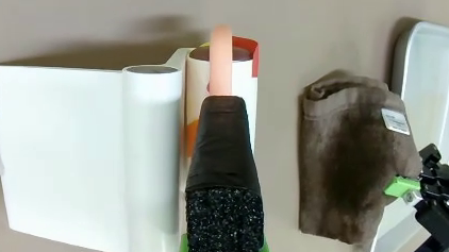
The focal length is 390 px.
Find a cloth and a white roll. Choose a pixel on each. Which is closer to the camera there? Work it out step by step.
Cloth: at (351, 156), depth ~ 35.9 cm
White roll: at (152, 87), depth ~ 15.6 cm
Compare the depths: 15.6 < 35.9
Closer: white roll
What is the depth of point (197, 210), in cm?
9.9
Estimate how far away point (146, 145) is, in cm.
16.3
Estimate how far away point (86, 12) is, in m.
0.217
